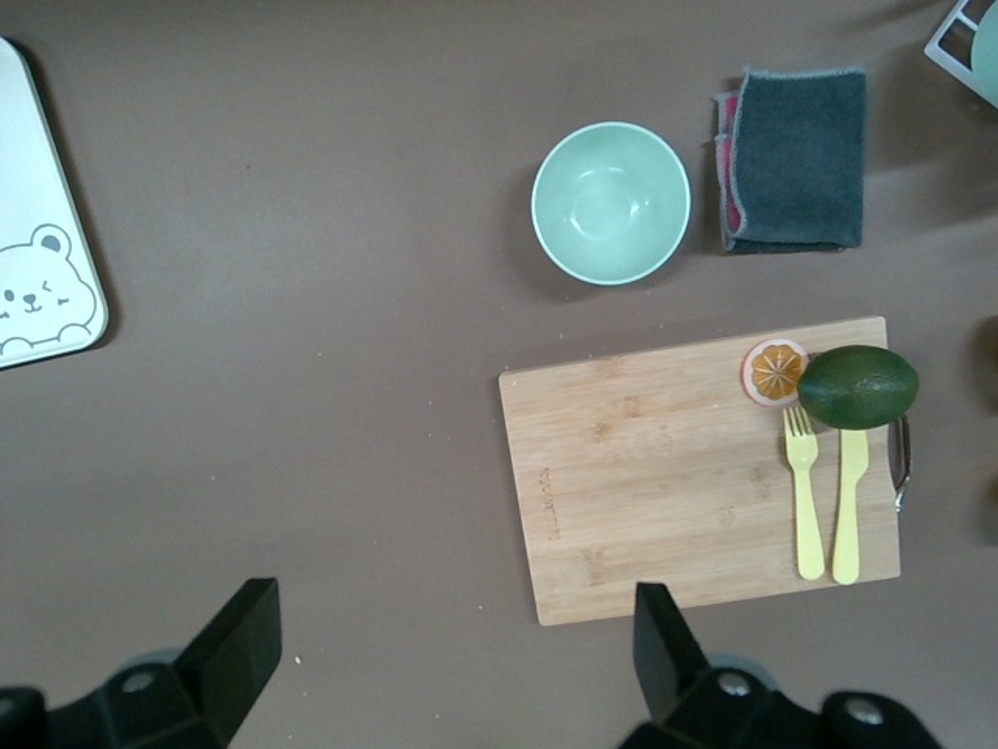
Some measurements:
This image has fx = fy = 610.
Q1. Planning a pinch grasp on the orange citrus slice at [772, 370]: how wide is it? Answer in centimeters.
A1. 4.9

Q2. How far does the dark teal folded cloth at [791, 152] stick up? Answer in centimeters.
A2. 4.0

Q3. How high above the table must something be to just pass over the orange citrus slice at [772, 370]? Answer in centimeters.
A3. 2.0

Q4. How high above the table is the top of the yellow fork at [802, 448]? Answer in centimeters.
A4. 2.3

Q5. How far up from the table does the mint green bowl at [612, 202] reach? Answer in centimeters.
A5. 4.9

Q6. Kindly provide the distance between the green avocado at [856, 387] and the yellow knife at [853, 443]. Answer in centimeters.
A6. 8.2

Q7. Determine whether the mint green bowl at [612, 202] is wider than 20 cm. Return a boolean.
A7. False

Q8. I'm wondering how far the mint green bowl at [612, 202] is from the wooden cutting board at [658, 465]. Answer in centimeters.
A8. 22.7

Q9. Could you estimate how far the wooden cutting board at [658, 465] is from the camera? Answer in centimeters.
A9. 52.4

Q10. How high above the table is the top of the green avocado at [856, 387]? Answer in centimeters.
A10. 7.3

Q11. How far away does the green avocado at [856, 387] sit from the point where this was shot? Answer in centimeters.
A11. 45.4

